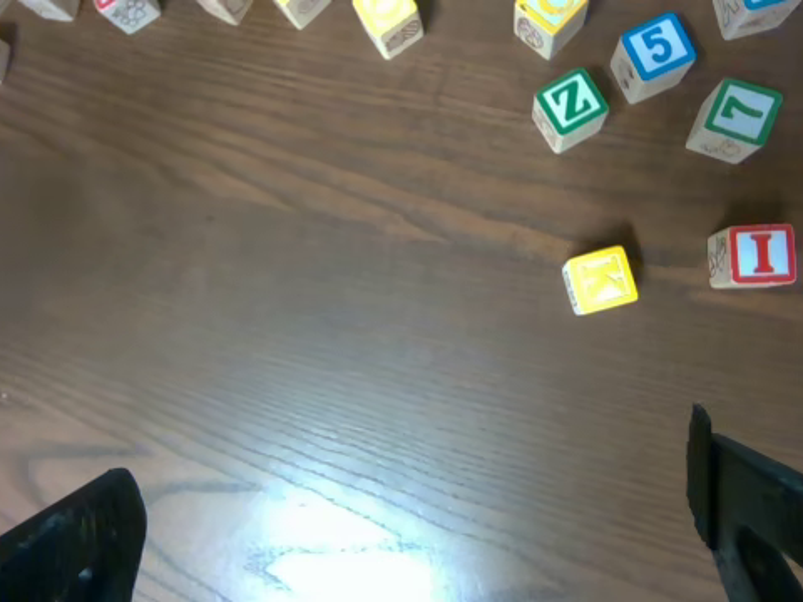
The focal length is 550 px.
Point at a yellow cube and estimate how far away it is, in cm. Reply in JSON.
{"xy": [601, 290], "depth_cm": 28.7}
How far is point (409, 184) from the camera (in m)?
0.340
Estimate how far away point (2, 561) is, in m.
0.065
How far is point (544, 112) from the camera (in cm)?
30.0
